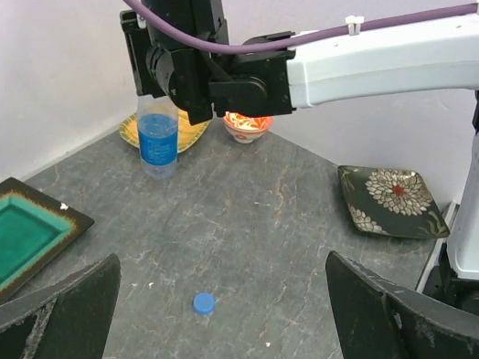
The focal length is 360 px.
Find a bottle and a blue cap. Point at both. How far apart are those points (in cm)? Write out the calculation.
Bottle: pixel (158, 113), depth ≈ 55.8 cm
Blue cap: pixel (205, 302), depth ≈ 55.1 cm
Difference in the image plane ≈ 30.3 cm
Depth difference = 55.8 - 55.1 = 0.7 cm
Straight-line distance = sqrt(difference in the image plane^2 + depth difference^2) = sqrt(30.3^2 + 0.7^2) = 30.3 cm
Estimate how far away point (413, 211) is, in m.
0.725
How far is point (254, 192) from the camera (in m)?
0.737
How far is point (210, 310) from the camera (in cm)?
54.6
